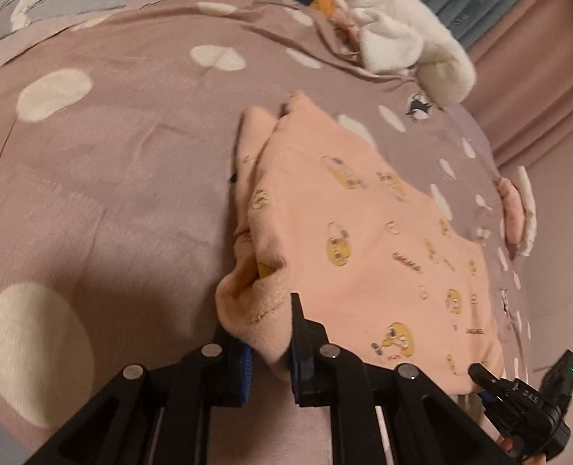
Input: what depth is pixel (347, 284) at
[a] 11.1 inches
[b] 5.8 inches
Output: b
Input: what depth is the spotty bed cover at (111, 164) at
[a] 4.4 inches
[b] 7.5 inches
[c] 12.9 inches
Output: a
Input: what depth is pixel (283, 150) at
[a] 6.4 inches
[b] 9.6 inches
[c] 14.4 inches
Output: a
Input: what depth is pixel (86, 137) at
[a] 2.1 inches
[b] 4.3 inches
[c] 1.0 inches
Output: b
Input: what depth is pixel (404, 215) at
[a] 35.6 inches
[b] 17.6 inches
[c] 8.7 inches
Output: c
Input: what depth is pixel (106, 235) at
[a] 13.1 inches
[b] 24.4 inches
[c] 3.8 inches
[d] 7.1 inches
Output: c
